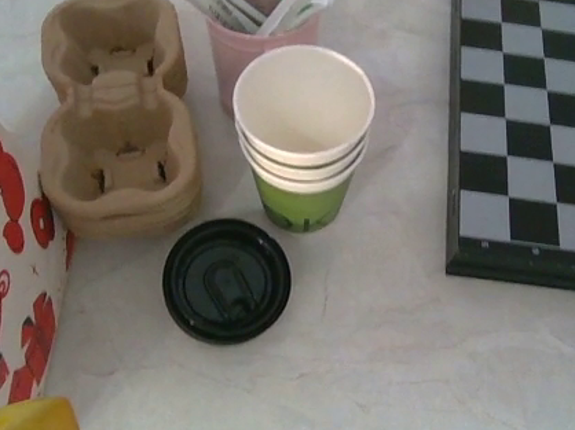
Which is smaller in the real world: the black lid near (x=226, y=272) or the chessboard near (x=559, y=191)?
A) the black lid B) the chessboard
A) the black lid
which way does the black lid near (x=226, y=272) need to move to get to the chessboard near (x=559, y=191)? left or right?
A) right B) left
A) right
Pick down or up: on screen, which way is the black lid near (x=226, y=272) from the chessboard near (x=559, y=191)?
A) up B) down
B) down
